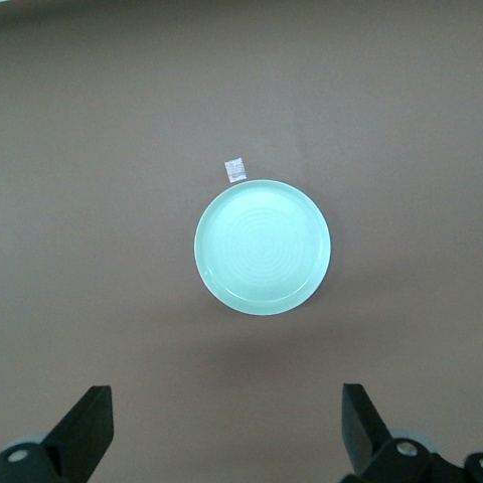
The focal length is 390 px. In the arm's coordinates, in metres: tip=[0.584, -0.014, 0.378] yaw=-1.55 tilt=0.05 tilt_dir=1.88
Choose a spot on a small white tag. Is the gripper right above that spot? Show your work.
Small white tag: pixel (234, 168)
Going straight down, the gripper lands at: (259, 262)
Offset right in the image: about -0.030 m
Offset up in the image: about 0.130 m
Image right, in the arm's axes = (cos(yaw), sin(yaw)) = (cos(-1.55), sin(-1.55)) = (0.021, -1.000)
Image up, in the arm's axes = (-sin(yaw), cos(yaw)) = (1.000, 0.021)
Move = offset right * image right + offset up * image up = -0.030 * (0.021, -1.000) + 0.130 * (1.000, 0.021) = (0.129, 0.033) m
Target = tip + move = (0.584, -0.014) + (0.129, 0.033) = (0.713, 0.019) m
Length of the move = sqrt(0.129^2 + 0.033^2) = 0.133 m
Lined up (within 0.02 m)? 0.133 >= 0.02, so no
